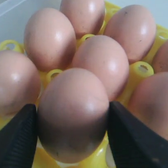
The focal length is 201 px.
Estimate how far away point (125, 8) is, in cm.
16.0
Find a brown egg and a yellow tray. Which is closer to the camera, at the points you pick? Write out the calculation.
Brown egg: pixel (73, 101), depth ≈ 9.4 cm
Yellow tray: pixel (134, 80), depth ≈ 14.8 cm
Comparison: 9.4 < 14.8
Answer: brown egg
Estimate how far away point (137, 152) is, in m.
0.073
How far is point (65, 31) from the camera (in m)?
0.149
